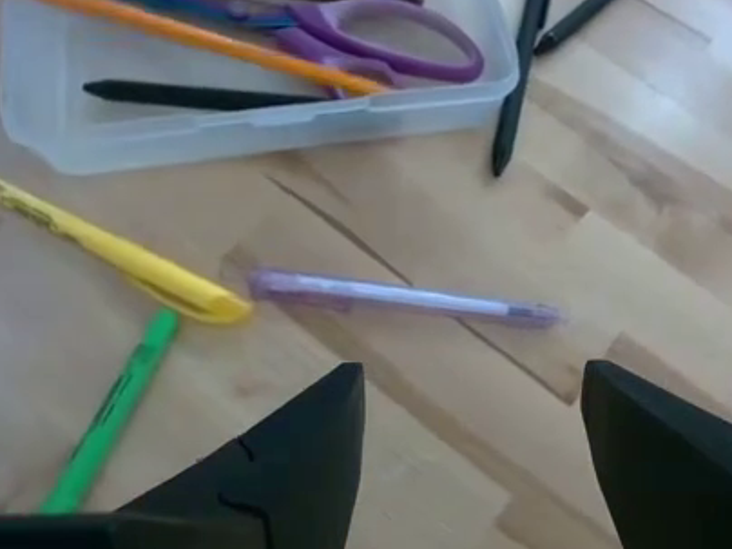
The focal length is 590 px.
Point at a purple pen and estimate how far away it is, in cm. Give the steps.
Position in the image: (401, 296)
Opposite edges: (248, 282), (559, 320)
Apparent span = √((559 − 248)² + (320 − 282)²) = 313 px
Real span ≈ 13.5 cm
Distance = focal length × real span / apparent span = 590 × 13.5 / 313 = 25.4 cm
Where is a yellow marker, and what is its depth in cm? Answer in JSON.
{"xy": [100, 247], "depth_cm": 24.4}
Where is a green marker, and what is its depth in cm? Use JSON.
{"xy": [111, 414], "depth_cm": 22.0}
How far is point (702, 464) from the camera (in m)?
0.07
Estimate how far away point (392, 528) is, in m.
0.22
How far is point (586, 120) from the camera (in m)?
0.30
